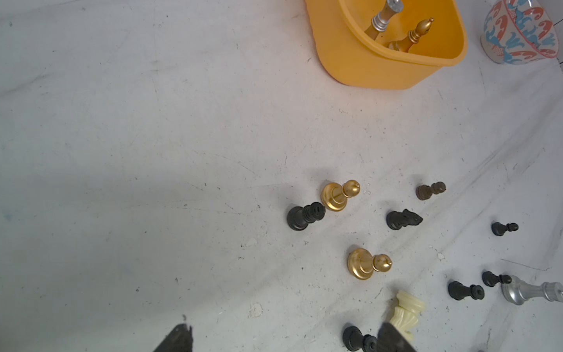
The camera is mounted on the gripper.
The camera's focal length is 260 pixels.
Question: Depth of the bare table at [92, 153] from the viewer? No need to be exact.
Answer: Around 182mm

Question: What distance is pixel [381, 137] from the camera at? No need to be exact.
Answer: Around 290mm

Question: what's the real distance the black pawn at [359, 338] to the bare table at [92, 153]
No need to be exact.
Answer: Around 235mm

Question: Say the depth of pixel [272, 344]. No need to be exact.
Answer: Around 191mm

